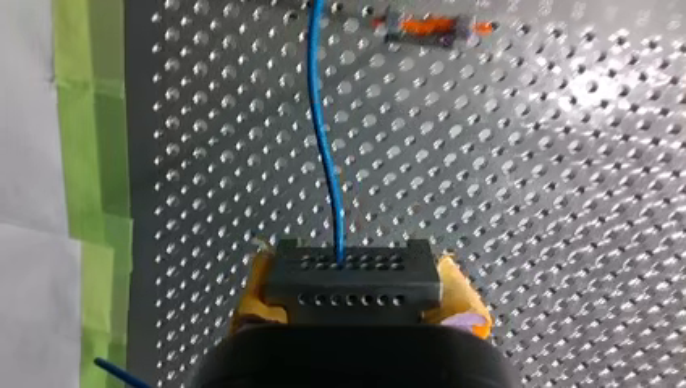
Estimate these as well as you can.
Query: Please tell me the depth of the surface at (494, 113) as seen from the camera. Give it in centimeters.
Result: 32.9
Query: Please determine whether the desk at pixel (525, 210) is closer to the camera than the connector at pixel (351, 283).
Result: No
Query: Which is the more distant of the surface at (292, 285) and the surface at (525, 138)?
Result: surface at (525, 138)
